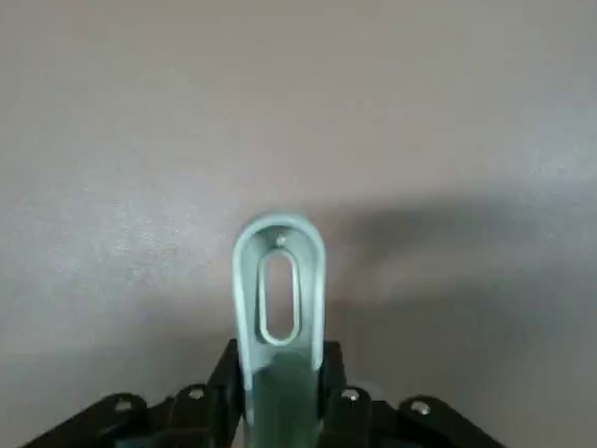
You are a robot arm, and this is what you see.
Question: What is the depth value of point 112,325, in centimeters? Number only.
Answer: 22.7

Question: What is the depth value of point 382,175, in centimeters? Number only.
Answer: 23.0

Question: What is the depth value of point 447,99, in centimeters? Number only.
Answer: 23.1

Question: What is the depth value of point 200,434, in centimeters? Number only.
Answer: 8.5

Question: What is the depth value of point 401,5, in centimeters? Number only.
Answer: 23.4

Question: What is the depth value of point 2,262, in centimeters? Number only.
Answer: 22.9

